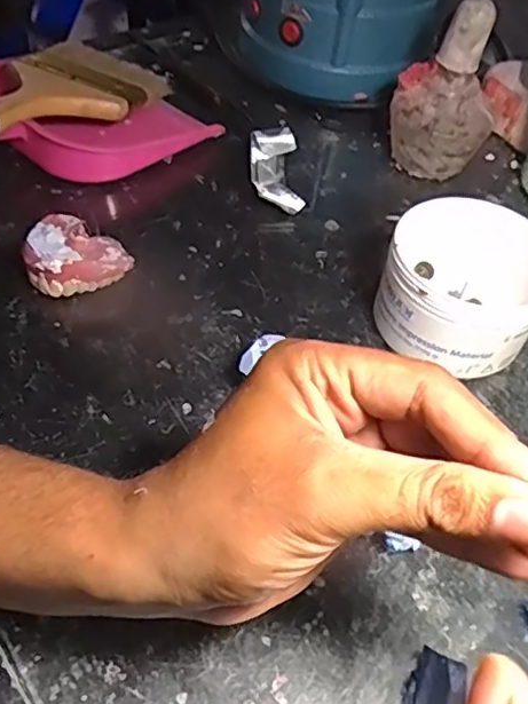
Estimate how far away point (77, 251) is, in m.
0.40
